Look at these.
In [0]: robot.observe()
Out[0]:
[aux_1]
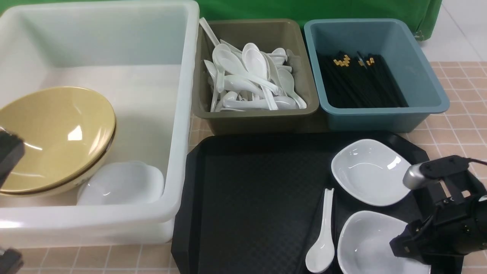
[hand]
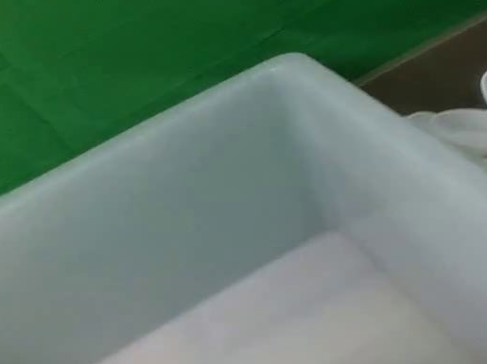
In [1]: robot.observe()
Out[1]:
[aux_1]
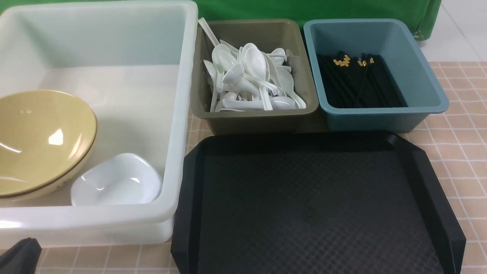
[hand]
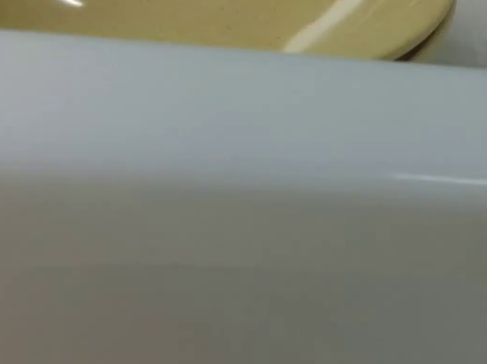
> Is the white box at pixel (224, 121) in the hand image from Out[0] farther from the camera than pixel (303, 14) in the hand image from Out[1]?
yes
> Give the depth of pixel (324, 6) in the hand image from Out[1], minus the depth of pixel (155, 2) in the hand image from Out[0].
-303 mm
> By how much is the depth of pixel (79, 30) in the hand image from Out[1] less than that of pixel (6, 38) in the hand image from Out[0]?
269 mm
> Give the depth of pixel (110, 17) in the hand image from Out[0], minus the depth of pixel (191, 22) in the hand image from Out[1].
275 mm
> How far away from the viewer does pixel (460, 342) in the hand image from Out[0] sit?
525 mm
